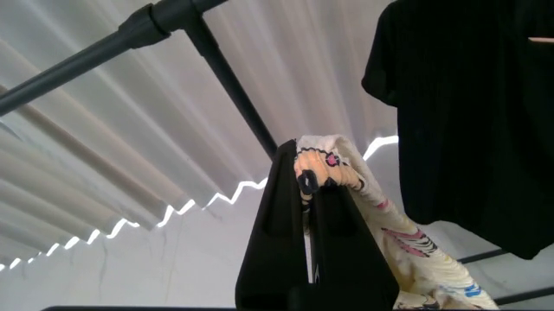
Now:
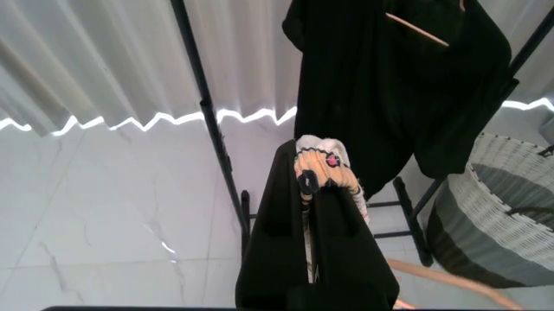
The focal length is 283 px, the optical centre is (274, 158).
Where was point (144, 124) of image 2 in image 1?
[230, 197]
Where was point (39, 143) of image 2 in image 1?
[148, 238]
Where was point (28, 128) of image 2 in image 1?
[138, 225]
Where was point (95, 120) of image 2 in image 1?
[188, 204]
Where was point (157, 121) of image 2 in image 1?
[241, 190]
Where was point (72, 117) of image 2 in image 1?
[168, 206]
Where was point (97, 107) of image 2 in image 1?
[186, 192]
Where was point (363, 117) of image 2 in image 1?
[504, 162]
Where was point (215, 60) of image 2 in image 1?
[283, 119]
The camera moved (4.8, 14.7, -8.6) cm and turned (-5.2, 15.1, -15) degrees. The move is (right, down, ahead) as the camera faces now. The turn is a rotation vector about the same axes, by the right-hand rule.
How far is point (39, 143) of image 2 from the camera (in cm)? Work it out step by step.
Same point in image 1: (148, 238)
Lens distortion: small
Corrected for the turn = (148, 238) rotated by (5.2, -15.1, 15) degrees = (31, 171)
Parallax in y = 171 - 143 = 28 px
Pixels from centre = 171 - 158 = 13 px
Depth = (focal length * move down - pixels from centre * move ahead) / parallax = (283 * 14.7 - 13 * (-8.6)) / 28 = (4160.1 - (-111.8)) / 28 = 4271.9 / 28 = 152.6 cm
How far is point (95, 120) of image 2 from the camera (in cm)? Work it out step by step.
Same point in image 1: (188, 204)
Lens distortion: small
Corrected for the turn = (188, 204) rotated by (5.2, -15.1, 15) degrees = (92, 145)
Parallax in y = 145 - 120 = 25 px
Pixels from centre = 145 - 158 = -13 px
Depth = (focal length * move down - pixels from centre * move ahead) / parallax = (283 * 14.7 - (-13) * (-8.6)) / 25 = (4160.1 - 111.8) / 25 = 4048.3 / 25 = 161.9 cm
